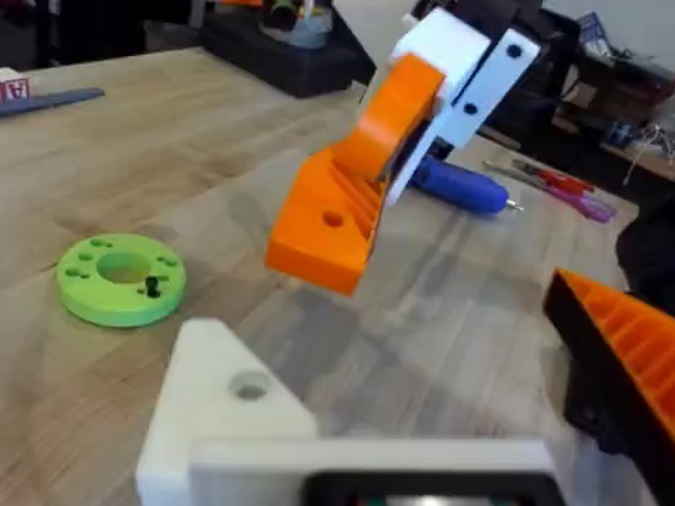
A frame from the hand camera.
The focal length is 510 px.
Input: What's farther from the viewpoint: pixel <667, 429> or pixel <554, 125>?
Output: pixel <554, 125>
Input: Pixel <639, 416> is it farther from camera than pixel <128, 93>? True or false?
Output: false
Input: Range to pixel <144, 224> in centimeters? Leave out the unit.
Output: 45.0
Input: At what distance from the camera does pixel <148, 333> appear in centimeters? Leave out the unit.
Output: 35.2
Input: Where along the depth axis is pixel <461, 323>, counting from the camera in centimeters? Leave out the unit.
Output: 46.9
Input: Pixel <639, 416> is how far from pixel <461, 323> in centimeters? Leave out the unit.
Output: 36.5
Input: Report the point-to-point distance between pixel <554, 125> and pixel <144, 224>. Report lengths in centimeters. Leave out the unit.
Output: 163.9
